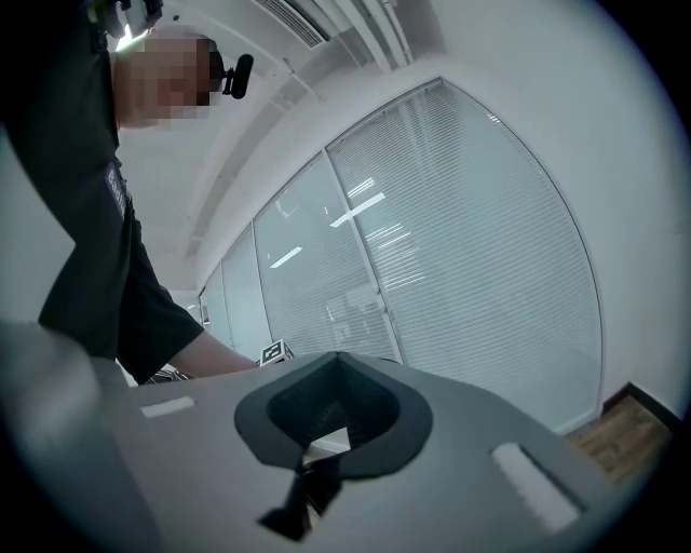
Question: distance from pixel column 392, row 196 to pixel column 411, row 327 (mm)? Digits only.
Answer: 755

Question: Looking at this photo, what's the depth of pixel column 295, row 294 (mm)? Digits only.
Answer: 1292

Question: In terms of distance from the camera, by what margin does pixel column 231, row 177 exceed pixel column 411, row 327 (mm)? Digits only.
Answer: 1470

